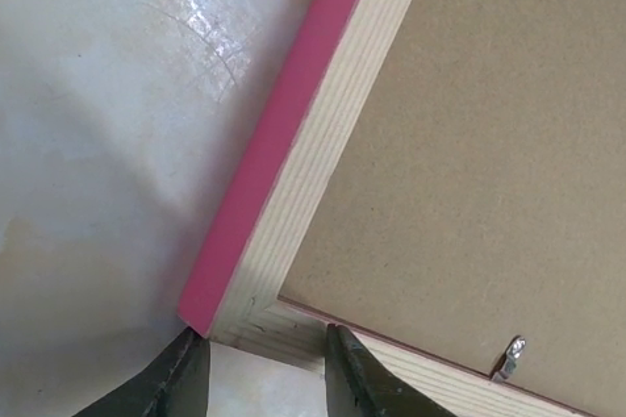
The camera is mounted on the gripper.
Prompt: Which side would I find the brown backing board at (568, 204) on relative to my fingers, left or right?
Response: Right.

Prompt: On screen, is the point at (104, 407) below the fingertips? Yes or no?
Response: Yes.

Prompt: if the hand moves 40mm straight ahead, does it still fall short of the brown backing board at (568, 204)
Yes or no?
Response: Yes.

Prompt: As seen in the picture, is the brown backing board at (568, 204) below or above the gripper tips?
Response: Above.

